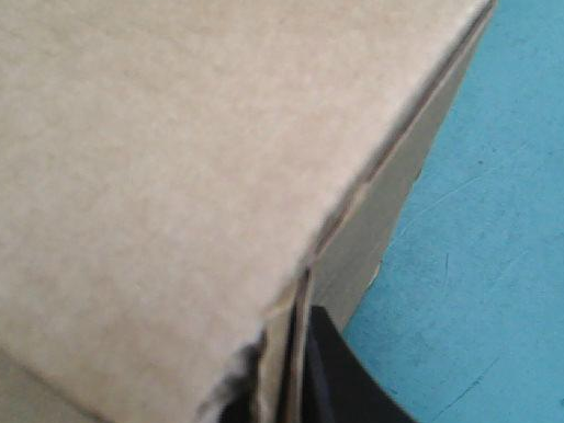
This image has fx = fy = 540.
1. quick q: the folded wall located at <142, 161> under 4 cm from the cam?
nope
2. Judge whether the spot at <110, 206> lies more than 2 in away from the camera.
yep
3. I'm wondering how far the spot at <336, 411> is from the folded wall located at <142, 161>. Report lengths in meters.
approx. 0.048 m
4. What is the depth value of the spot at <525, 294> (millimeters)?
approx. 260 mm
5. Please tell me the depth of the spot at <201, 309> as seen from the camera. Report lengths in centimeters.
approx. 7.7 cm
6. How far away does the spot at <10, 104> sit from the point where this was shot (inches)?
approx. 3.6 in
